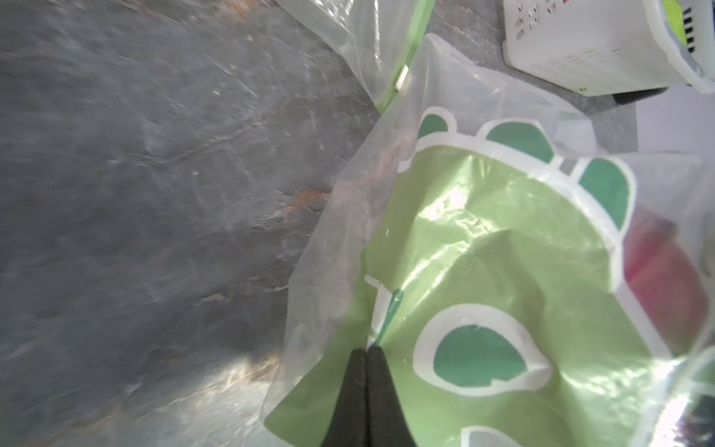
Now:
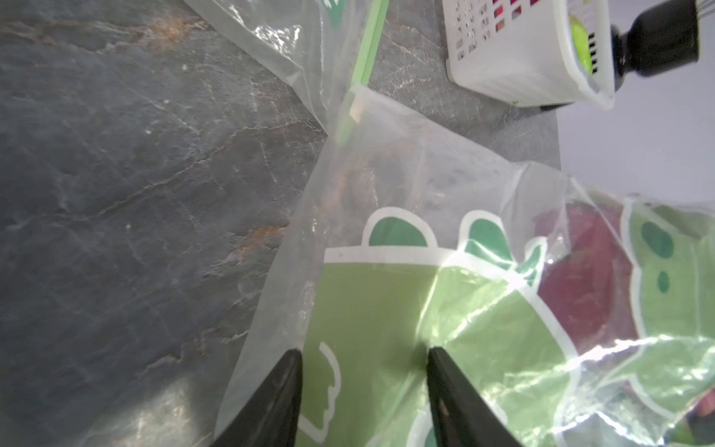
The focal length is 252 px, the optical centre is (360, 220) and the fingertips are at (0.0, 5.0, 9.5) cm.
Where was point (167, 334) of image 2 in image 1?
[219, 274]
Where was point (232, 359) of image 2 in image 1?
[274, 308]
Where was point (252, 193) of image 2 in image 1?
[300, 157]
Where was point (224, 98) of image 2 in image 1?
[281, 67]
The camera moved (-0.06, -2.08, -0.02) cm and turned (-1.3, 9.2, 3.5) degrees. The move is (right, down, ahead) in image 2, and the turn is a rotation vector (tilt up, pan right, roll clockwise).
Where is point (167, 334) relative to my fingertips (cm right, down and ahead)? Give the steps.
In image 1: (219, 274)
Lens distortion: small
With the camera's turn undone = (219, 274) rotated by (1.3, -9.2, -3.5) degrees = (165, 284)
Parallax in y = 284 - 334 = -50 px
Pixels from centre = 284 - 220 = 64 px
Depth = (focal length * move down - pixels from centre * move ahead) / parallax = (252 * (-2.08) - 64 * (-0.02)) / (-50) = (-524.16 - (-1.28)) / (-50) = -522.88 / (-50) = 10.5 cm
Right of the camera: about -8.1 cm
Down from the camera: about 4.5 cm
From the fingertips = (right, down, depth) - fingertips = (-8.1, 4.5, 10.5) - (0.0, 5.0, 9.5) = (-8.1, -0.5, 1.0) cm
Is that point where the fingertips would close? no
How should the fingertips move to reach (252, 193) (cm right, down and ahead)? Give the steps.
In image 1: (300, 157)
Lens distortion: small
With the camera's turn undone = (300, 157) rotated by (1.3, -9.2, -3.5) degrees = (250, 153)
Parallax in y = 153 - 193 = -40 px
Pixels from centre = 153 - 220 = -67 px
Depth = (focal length * move down - pixels from centre * move ahead) / parallax = (252 * (-2.08) - (-67) * (-0.02)) / (-40) = (-524.16 - 1.34) / (-40) = -525.5 / (-40) = 13.1 cm
Right of the camera = (x - centre x) * depth / focal length = (252 - 360) * 13.1 / 252 = -5.6 cm
Down from the camera = (y - centre y) * depth / focal length = (193 - 220) * 13.1 / 252 = -1.4 cm
From the fingertips = (right, down, depth) - fingertips = (-5.6, -1.4, 13.1) - (0.0, 5.0, 9.5) = (-5.6, -6.4, 3.6) cm
Is that point where the fingertips would close? no
